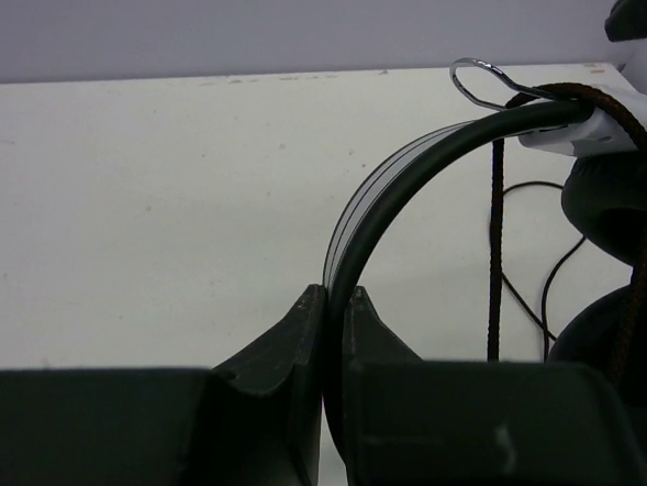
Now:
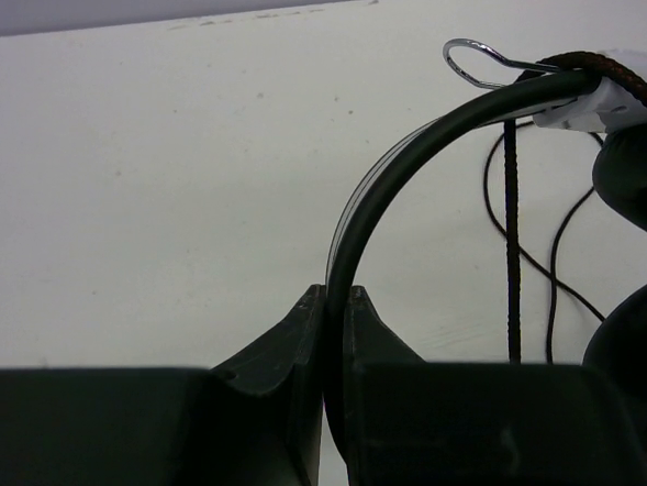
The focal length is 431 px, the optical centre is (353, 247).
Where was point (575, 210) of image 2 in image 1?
[563, 261]
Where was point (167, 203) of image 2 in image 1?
[193, 238]
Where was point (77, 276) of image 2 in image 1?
[104, 300]
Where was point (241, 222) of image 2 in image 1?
[262, 258]
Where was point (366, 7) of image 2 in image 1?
[377, 76]
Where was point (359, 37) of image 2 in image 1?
[371, 102]
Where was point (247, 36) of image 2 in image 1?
[271, 95]
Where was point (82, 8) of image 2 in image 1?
[124, 62]
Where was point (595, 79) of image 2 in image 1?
moved
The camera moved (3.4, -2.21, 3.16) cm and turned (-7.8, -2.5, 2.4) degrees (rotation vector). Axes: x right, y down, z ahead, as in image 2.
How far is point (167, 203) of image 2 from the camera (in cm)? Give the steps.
Match in image 1: (193, 238)
Lens distortion: small
Corrected for the turn = (193, 238) rotated by (7.8, 2.5, -2.4) degrees = (211, 186)
Parallax in x = 211 - 167 = 44 px
Pixels from centre = 211 - 353 = -142 px
Depth = (focal length * move right - pixels from centre * move ahead) / parallax = (431 * 3.4 - (-142) * 3.16) / 44 = (1465.4 - (-448.72)) / 44 = 1914.12 / 44 = 43.5 cm
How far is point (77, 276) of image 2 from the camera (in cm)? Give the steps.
Match in image 1: (104, 300)
Lens distortion: small
Corrected for the turn = (104, 300) rotated by (7.8, 2.5, -2.4) degrees = (132, 250)
Parallax in x = 132 - 77 = 55 px
Pixels from centre = 132 - 353 = -221 px
Depth = (focal length * move right - pixels from centre * move ahead) / parallax = (431 * 3.4 - (-221) * 3.16) / 55 = (1465.4 - (-698.36)) / 55 = 2163.76 / 55 = 39.3 cm
